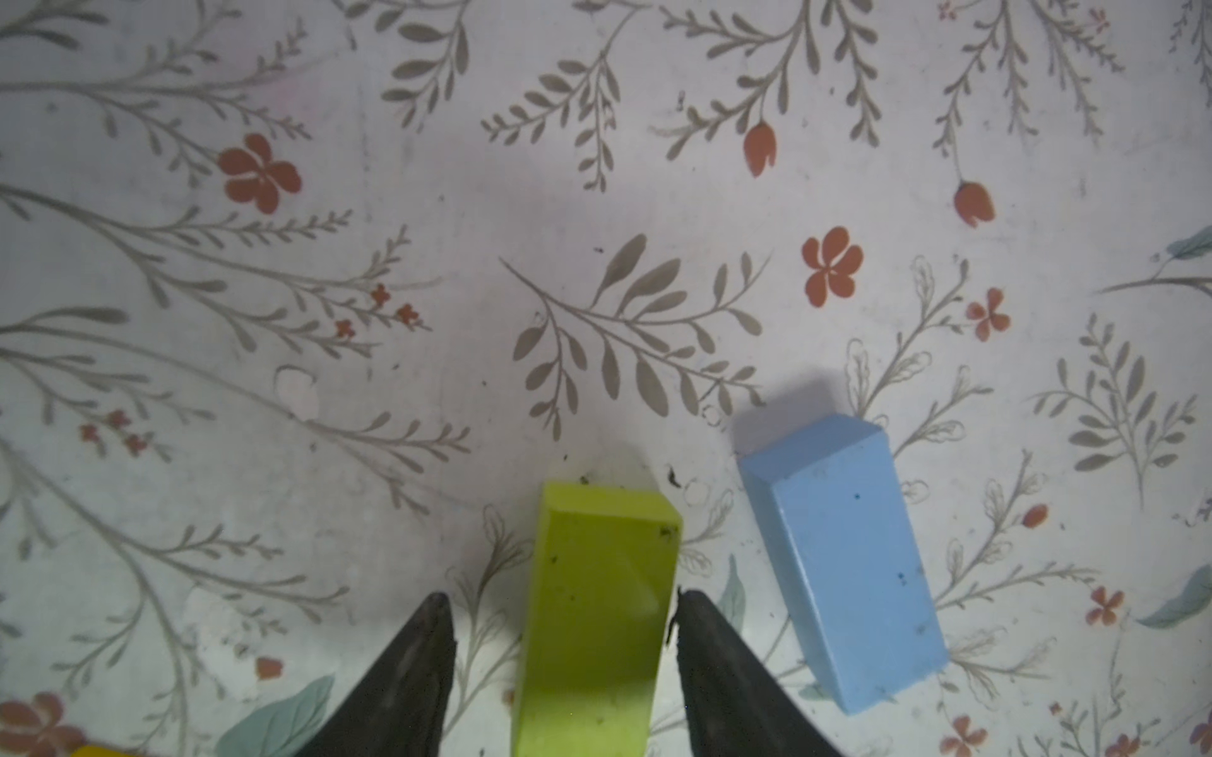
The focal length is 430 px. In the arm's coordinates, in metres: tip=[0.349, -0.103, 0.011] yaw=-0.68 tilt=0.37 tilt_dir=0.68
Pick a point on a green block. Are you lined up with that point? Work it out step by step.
Green block: at (600, 623)
Spot straight below the gripper: (567, 620)
Error right in the image ~ 0.007 m
Error up in the image ~ 0.001 m
Image right, in the arm's axes = (cos(yaw), sin(yaw)) = (cos(-0.68), sin(-0.68)) = (0.778, -0.629)
Image up, in the arm's axes = (-sin(yaw), cos(yaw)) = (0.629, 0.778)
Move = error right * image right + error up * image up = 0.007 * (0.778, -0.629) + 0.001 * (0.629, 0.778) = (0.006, -0.004) m
New position = tip + move = (0.349, -0.103) + (0.006, -0.004) = (0.355, -0.107) m
Length of the move = sqrt(0.006**2 + (-0.004)**2) = 0.007 m
Lined up (within 0.02 m)? 0.007 < 0.02, so yes
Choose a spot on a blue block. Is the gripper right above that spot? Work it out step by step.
Blue block: at (846, 557)
Spot straight below the gripper: (567, 620)
Error right in the image ~ 0.062 m
Error up in the image ~ 0.012 m
Image right, in the arm's axes = (cos(yaw), sin(yaw)) = (cos(-0.68), sin(-0.68)) = (0.778, -0.629)
Image up, in the arm's axes = (-sin(yaw), cos(yaw)) = (0.629, 0.778)
Move = error right * image right + error up * image up = 0.062 * (0.778, -0.629) + 0.012 * (0.629, 0.778) = (0.056, -0.030) m
New position = tip + move = (0.349, -0.103) + (0.056, -0.030) = (0.405, -0.133) m
Length of the move = sqrt(0.056**2 + (-0.030)**2) = 0.064 m
Lined up (within 0.02 m)? 0.064 >= 0.02, so no
